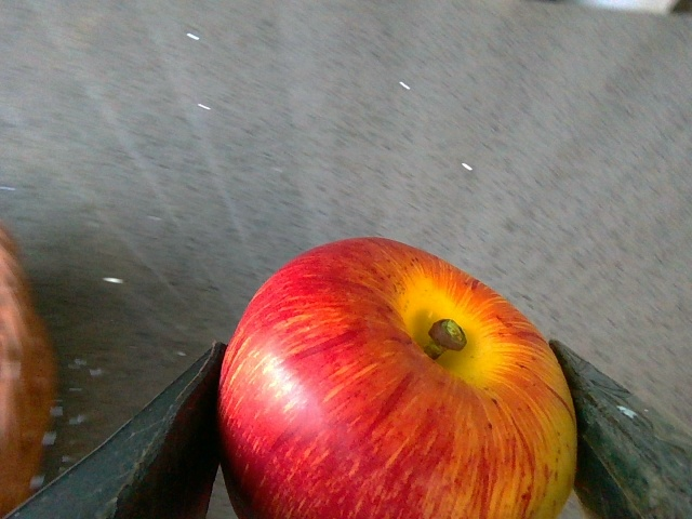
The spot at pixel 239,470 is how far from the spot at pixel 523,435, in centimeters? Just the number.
4.7
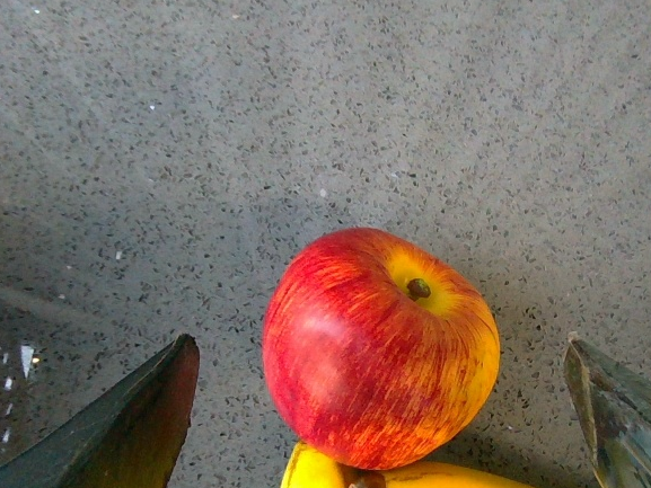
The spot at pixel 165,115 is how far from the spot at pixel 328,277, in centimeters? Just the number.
14.4
